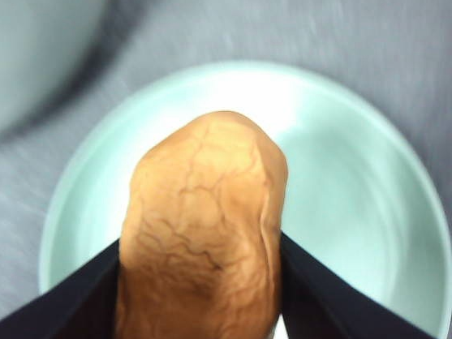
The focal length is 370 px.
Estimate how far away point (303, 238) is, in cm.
19.1
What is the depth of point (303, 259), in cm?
10.4
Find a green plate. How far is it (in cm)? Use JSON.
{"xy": [364, 211], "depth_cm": 18.4}
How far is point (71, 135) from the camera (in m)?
0.259
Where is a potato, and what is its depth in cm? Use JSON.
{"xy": [200, 276], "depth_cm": 8.9}
